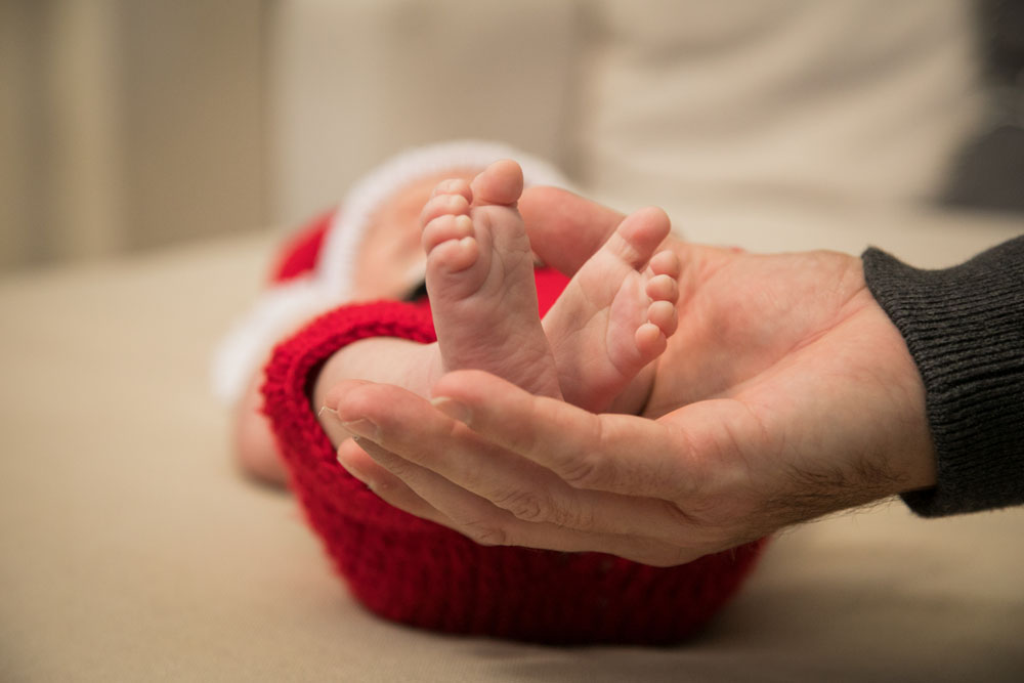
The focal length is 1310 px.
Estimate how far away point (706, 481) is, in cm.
37.2
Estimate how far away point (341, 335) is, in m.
0.452
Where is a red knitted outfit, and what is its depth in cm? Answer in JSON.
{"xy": [443, 556], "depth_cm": 46.3}
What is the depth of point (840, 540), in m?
0.561
